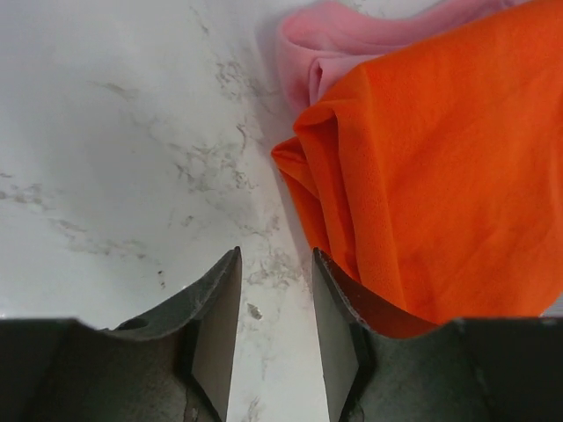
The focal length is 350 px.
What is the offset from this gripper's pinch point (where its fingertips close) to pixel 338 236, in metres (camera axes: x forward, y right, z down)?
(0.016, 0.030, -0.009)

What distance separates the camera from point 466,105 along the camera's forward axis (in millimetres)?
184

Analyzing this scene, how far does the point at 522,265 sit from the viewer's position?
212 mm

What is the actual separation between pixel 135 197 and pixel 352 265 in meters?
0.107

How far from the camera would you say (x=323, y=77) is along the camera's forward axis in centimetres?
15.9

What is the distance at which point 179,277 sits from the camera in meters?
0.168

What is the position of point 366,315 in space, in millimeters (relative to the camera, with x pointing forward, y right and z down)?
(80, 20, 24)

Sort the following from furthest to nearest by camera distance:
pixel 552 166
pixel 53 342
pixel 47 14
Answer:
pixel 552 166
pixel 47 14
pixel 53 342

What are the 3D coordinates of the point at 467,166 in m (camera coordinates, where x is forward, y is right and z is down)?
(0.191, 0.105, -0.025)

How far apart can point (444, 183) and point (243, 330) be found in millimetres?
135

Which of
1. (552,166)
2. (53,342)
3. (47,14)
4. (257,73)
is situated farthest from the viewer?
(552,166)

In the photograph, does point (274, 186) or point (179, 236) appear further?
point (274, 186)

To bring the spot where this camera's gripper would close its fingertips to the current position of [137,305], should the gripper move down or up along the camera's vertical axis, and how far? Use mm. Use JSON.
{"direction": "down", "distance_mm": 23}

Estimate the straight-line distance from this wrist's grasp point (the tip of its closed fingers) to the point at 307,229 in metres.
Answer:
0.039

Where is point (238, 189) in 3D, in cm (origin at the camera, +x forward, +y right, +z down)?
(17.6, -2.1, -1.1)

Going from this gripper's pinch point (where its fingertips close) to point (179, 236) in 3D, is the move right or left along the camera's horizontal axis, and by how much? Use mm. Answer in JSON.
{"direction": "left", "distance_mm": 47}

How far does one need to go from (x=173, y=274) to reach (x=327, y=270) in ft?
0.277

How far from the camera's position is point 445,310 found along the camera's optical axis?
7.41 inches

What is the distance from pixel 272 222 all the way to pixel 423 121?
9.3cm

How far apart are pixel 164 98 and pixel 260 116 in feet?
0.157

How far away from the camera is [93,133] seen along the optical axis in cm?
14.3

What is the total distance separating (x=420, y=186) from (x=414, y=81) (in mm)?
52

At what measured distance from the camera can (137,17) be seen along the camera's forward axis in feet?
0.474

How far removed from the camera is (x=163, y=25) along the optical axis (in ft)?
0.491

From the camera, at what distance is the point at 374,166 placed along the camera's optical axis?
0.488 ft

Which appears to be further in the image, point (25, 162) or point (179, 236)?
point (179, 236)
